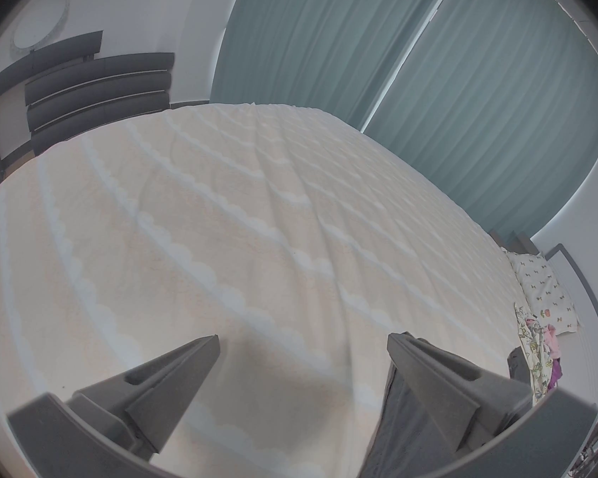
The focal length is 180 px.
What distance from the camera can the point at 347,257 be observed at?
0.691 ft

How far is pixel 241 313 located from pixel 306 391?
7.4cm

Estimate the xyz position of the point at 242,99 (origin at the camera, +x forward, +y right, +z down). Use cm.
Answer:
(147.8, -53.4, -132.8)

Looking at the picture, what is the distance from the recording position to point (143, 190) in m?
0.17

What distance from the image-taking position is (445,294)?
0.24 metres

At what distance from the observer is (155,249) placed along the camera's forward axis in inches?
5.18

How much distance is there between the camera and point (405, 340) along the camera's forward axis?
7.4 centimetres

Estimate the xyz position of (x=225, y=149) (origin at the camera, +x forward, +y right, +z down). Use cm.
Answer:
(27.7, -12.1, -14.8)

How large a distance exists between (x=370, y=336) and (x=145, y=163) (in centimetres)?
33.2

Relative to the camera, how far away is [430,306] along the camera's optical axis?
0.697ft

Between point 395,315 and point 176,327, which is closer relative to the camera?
point 176,327

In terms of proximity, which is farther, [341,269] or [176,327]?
[341,269]

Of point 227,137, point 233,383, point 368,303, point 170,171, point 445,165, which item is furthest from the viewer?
point 445,165

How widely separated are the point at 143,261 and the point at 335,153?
1.538 feet

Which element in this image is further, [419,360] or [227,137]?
[227,137]

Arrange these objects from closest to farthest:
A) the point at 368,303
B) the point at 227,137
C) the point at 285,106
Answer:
the point at 368,303 → the point at 227,137 → the point at 285,106

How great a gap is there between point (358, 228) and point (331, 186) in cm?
9.8

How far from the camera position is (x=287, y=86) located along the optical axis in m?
1.26

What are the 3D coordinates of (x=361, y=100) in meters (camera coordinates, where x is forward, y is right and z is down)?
(1.121, 0.451, -1.019)

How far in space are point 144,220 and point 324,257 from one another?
183 millimetres

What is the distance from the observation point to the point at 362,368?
0.13m

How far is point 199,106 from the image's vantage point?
1.159ft
